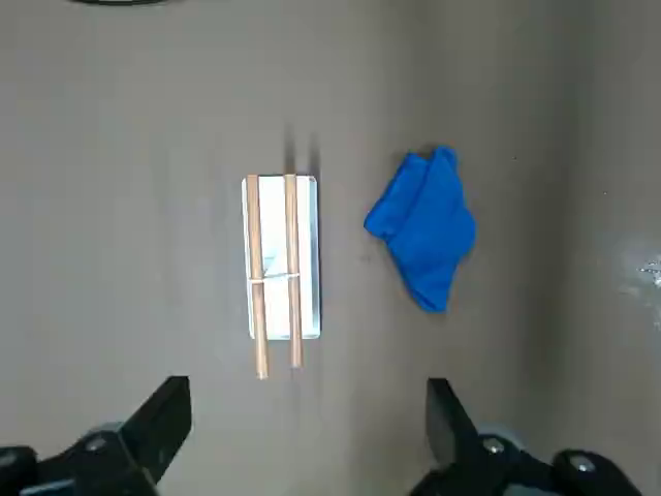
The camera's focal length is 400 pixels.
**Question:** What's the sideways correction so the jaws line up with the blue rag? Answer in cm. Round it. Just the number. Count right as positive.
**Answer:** 13

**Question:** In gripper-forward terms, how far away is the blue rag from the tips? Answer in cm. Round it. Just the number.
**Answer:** 43

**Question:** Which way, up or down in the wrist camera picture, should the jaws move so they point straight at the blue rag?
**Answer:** up

